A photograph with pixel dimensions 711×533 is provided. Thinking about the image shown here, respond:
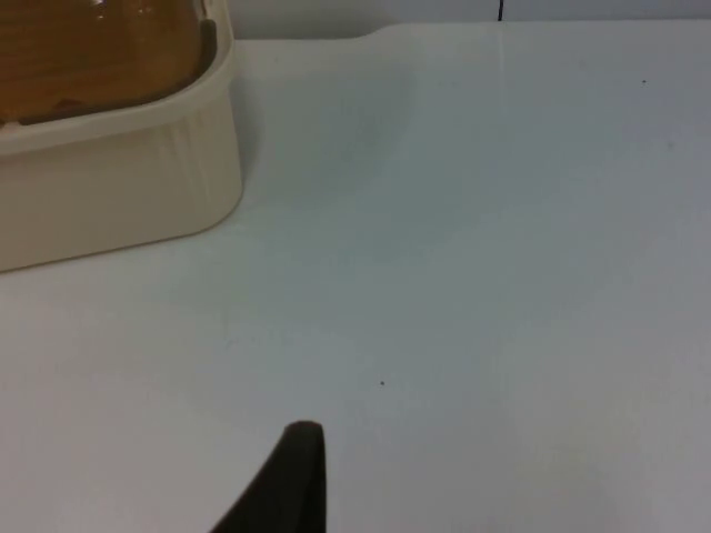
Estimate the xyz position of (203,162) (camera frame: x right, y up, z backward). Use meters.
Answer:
(-0.109, 0.089, -0.491)

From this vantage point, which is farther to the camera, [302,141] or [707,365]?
[302,141]

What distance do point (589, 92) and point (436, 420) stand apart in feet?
1.238

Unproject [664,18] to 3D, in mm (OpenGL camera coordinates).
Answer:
(324, 280, -712)

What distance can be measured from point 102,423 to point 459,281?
26.2cm

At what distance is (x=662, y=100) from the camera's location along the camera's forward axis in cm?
62.2

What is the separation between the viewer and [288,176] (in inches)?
23.03

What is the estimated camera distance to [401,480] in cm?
40.1

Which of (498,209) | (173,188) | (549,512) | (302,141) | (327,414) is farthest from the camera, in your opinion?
(302,141)

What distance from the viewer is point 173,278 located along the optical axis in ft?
1.691

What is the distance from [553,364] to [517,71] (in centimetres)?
34.2

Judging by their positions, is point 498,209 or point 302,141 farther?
point 302,141

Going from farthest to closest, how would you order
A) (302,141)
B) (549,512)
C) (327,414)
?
1. (302,141)
2. (327,414)
3. (549,512)

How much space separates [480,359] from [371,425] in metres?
0.087

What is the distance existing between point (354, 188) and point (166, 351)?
0.208m

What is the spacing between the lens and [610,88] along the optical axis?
637 mm

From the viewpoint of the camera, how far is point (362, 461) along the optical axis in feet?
1.344

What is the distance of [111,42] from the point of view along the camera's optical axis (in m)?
0.428

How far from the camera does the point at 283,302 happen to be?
49.3 centimetres

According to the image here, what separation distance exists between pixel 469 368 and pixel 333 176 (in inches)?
8.70

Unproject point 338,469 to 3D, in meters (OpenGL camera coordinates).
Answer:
(-0.010, -0.110, -0.407)

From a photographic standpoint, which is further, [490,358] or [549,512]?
[490,358]

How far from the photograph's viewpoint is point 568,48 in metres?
0.685
